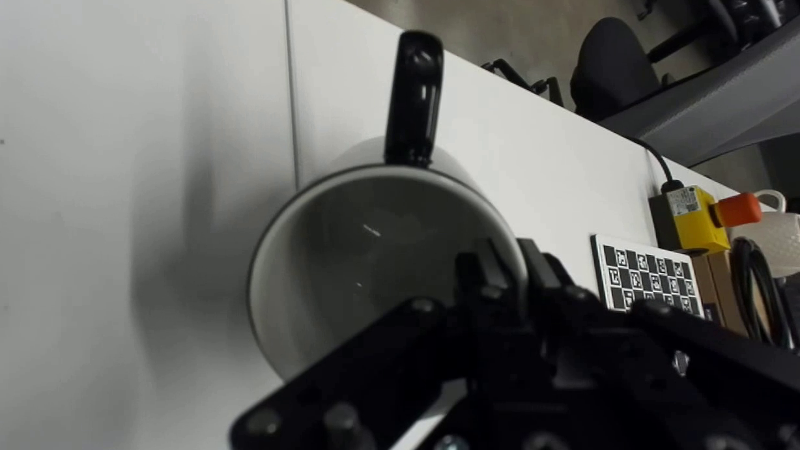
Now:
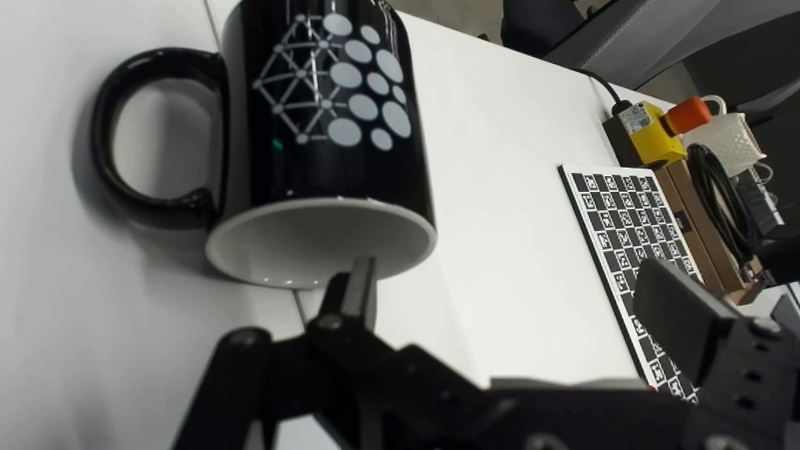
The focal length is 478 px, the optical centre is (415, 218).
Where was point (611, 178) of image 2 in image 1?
[644, 257]
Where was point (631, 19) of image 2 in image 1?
[702, 99]
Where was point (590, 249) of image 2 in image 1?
hidden
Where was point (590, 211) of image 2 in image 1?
[614, 287]
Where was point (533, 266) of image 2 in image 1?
hidden
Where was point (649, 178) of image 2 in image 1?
[684, 264]
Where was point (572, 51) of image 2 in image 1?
[636, 120]
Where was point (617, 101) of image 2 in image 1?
[669, 180]
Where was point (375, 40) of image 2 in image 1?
moved
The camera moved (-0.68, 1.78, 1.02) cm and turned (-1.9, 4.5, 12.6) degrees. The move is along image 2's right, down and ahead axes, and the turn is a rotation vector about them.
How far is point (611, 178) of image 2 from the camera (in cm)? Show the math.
Same point in image 1: (644, 257)
Lens distortion: small
Corrected for the turn = (644, 257) rotated by (1.9, -4.5, -12.6) degrees = (601, 195)
Shift in y = 195 - 178 = 17 px
Pixels from centre = 195 - 218 = -23 px
Depth = (focal length · move down - pixels from centre · move ahead) / shift = (478 · 1.78 - (-23) · 1.02) / 17 = (850.84 - (-23.46)) / 17 = 874.3 / 17 = 51.4 cm
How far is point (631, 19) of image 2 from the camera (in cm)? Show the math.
Same point in image 1: (702, 99)
Lens distortion: small
Corrected for the turn = (702, 99) rotated by (1.9, -4.5, -12.6) degrees = (623, 33)
Shift in y = 33 - 19 = 14 px
Pixels from centre = 33 - 218 = -185 px
Depth = (focal length · move down - pixels from centre · move ahead) / shift = (478 · 1.78 - (-185) · 1.02) / 14 = (850.84 - (-188.7)) / 14 = 1039.54 / 14 = 74.3 cm
